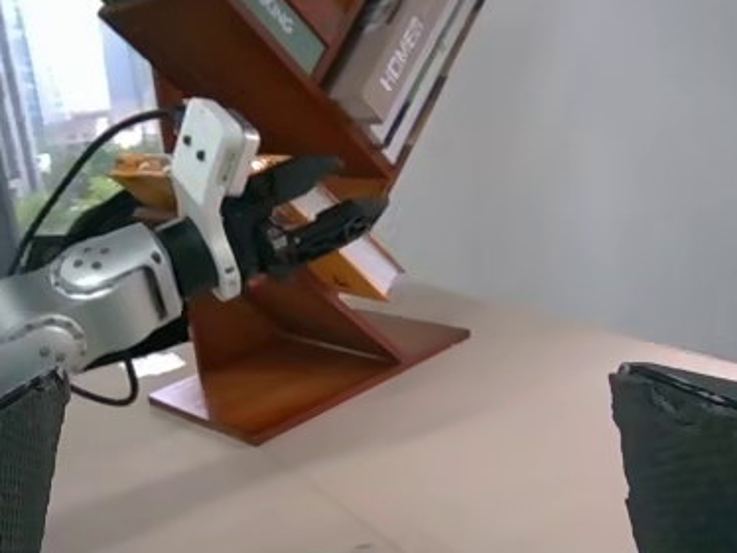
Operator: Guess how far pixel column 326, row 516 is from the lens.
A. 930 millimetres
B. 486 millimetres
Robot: B.
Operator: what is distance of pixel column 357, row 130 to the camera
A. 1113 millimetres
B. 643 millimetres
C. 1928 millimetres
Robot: B.
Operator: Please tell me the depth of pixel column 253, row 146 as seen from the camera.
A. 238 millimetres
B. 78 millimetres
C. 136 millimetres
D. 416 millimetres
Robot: D.
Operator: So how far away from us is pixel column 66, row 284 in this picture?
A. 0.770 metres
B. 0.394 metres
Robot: B.
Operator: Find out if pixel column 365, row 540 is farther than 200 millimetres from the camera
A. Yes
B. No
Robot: A.
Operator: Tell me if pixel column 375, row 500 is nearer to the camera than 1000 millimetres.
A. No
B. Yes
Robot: B.
